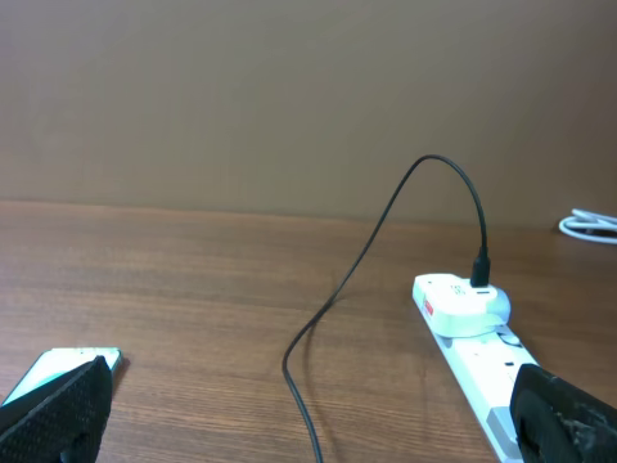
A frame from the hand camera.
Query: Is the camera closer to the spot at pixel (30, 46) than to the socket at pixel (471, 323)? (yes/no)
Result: no
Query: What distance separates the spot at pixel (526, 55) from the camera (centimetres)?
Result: 52 cm
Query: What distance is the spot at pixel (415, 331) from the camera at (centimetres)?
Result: 40 cm
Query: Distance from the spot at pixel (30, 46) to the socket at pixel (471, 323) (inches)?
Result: 26 in
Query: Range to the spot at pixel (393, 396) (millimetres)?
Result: 328 mm
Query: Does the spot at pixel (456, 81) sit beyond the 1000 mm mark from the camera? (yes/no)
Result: no
